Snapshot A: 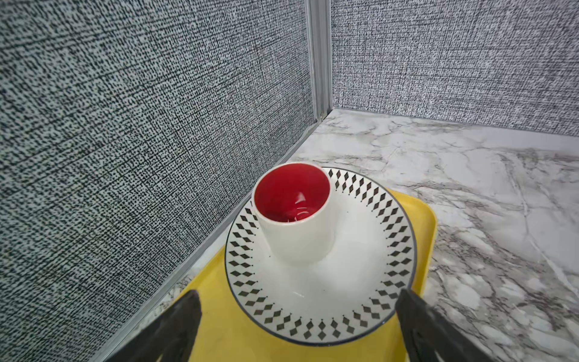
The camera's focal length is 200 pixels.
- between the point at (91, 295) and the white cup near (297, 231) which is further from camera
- The point at (91, 295).
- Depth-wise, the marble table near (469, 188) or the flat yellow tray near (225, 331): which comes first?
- The flat yellow tray.
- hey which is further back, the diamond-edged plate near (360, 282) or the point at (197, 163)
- The point at (197, 163).
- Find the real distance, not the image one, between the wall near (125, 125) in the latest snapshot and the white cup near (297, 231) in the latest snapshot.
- 21.6 cm.
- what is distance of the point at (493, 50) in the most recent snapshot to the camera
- 34.8 cm.
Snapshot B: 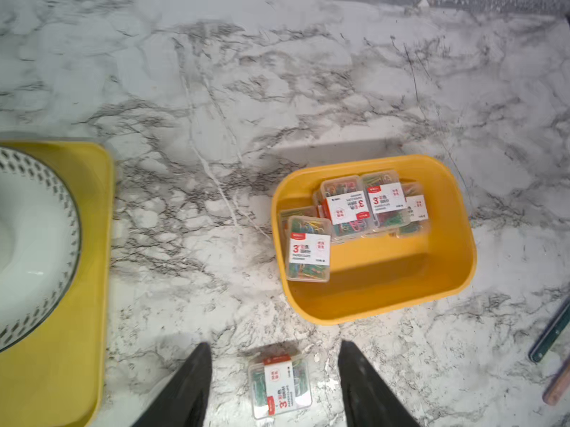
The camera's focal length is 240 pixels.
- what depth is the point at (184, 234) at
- 29.2 cm.
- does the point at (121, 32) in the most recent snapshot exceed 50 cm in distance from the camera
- No.
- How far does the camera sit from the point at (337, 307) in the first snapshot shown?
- 19.3 cm.
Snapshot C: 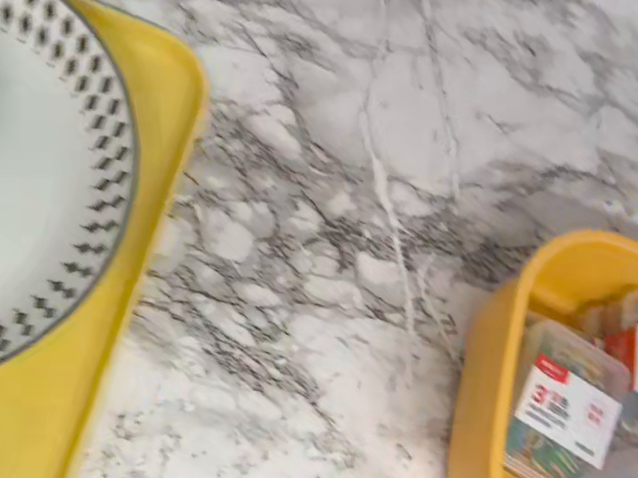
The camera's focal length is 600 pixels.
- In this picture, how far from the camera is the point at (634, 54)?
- 43.9 cm.
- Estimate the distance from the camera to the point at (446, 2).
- 40.7 cm.
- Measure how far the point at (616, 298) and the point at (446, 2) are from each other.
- 19.7 cm.
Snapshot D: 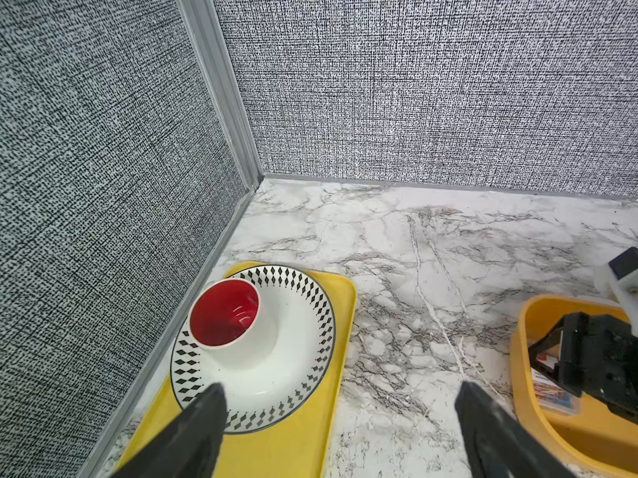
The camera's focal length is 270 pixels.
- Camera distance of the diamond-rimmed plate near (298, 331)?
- 36.3 cm.
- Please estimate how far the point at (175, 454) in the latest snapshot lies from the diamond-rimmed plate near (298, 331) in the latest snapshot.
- 30.2 cm.
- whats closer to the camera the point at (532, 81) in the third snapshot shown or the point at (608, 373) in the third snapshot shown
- The point at (608, 373) in the third snapshot shown.
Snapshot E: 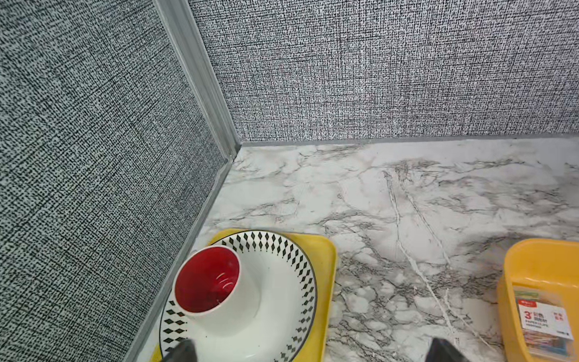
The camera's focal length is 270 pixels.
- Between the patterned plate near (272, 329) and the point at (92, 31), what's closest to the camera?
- The patterned plate near (272, 329).
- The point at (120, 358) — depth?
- 39.7 cm.
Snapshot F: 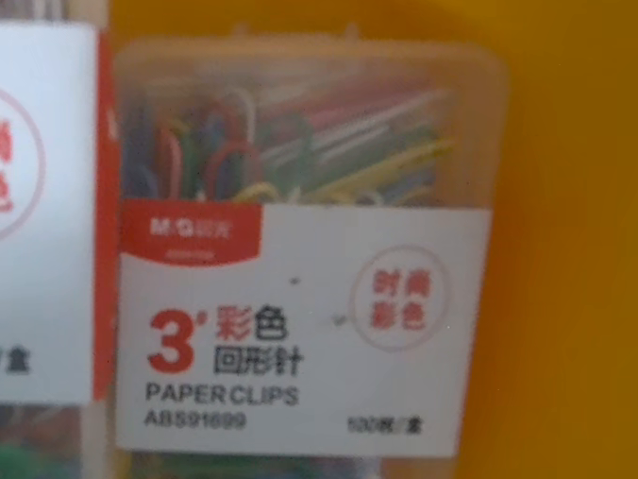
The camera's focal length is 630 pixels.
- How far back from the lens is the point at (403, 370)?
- 9.2 cm.
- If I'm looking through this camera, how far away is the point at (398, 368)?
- 9.1 cm.
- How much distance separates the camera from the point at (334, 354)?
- 8.9 cm.
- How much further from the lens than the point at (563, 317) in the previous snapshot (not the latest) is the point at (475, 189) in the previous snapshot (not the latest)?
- 16.9 cm.
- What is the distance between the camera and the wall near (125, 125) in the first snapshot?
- 22.0 cm.
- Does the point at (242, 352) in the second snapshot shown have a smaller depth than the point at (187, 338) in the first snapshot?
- No.
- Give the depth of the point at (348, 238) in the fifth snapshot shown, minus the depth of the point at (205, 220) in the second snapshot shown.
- 10.4 cm.
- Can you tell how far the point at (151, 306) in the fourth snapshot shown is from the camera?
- 42.5 cm.
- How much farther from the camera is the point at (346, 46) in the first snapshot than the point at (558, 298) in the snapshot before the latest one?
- 18.5 cm.
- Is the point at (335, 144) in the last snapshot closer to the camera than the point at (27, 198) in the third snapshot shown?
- Yes.
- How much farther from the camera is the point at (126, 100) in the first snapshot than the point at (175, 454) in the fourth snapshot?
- 14.7 cm.
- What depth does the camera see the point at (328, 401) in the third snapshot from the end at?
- 30.9 cm.
